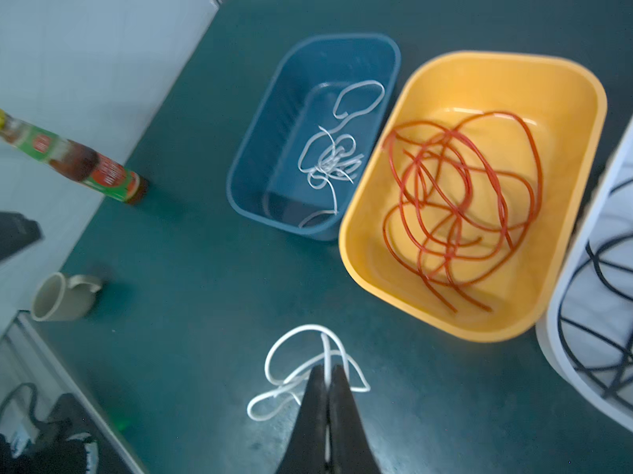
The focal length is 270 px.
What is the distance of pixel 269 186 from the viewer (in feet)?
1.244

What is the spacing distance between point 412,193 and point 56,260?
63.5cm

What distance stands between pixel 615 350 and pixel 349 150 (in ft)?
1.022

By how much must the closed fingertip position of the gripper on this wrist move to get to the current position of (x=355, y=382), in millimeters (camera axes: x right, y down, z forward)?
(38, 88, 174)

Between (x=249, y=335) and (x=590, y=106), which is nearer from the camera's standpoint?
(x=590, y=106)

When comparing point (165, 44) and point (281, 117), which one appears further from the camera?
point (165, 44)

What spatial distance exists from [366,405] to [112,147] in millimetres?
608

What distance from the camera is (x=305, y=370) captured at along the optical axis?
11.46 inches

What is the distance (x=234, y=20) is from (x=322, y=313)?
60.6 cm

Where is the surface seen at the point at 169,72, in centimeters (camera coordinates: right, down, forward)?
(-31.1, -32.7, 56.3)

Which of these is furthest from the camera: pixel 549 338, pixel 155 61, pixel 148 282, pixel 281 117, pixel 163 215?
pixel 155 61

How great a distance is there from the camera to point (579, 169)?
204 millimetres

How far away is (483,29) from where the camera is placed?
0.349m

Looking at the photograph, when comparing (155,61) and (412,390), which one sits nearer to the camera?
(412,390)

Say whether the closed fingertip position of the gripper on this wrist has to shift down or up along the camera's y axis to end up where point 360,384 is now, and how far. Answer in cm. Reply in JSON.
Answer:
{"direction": "down", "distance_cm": 8.9}

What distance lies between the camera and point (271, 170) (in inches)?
14.92

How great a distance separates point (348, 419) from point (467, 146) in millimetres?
320

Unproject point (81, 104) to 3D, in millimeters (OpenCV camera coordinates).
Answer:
(-413, -217, 470)

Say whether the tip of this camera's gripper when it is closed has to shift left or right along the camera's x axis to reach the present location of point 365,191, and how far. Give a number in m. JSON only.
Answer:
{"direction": "right", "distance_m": 0.047}

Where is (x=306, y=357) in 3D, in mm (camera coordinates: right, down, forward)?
(-10, 123, 295)

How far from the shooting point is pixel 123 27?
481mm

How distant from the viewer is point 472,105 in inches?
12.11

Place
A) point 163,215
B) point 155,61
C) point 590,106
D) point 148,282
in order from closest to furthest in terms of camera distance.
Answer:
point 590,106 < point 148,282 < point 163,215 < point 155,61

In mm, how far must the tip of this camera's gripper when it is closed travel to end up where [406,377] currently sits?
197

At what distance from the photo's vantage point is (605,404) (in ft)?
0.527

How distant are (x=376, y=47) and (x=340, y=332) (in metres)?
0.325

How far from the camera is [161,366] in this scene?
0.354 m
